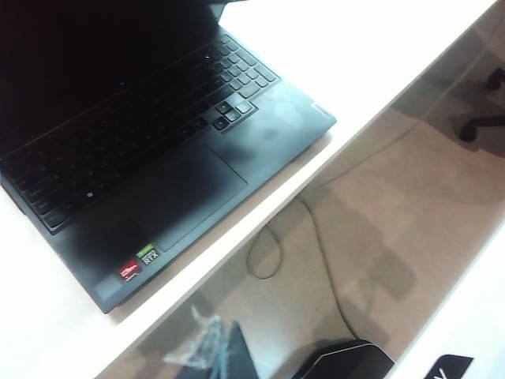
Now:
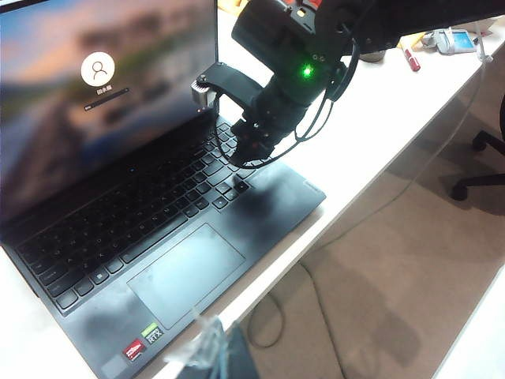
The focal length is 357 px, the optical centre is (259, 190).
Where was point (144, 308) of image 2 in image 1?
[140, 228]
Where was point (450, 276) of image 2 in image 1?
[451, 217]
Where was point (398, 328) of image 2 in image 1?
[394, 264]
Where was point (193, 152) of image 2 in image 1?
[191, 66]
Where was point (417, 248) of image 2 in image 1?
[419, 188]
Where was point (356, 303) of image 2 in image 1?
[354, 240]
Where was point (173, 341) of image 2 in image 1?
[170, 264]
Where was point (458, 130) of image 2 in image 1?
[473, 68]
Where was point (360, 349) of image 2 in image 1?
[356, 283]
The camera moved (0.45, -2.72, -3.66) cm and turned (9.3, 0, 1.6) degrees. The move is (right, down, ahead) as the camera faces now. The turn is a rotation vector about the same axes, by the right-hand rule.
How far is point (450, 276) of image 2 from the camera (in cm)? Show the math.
Match in image 1: (451, 217)
Lens distortion: small
Without the rotation = (451, 217) rotated by (-9.3, 0, -1.6) degrees = (457, 271)
Disparity in x = 457 - 450 = 7 px, too small to triangulate
Depth: about 136.8 cm
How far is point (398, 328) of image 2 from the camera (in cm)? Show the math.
Match in image 1: (394, 264)
Lens distortion: small
Without the rotation = (394, 264) rotated by (-9.3, 0, -1.6) degrees = (403, 323)
Disparity in x = 403 - 398 = 5 px, too small to triangulate
Depth: about 122.6 cm
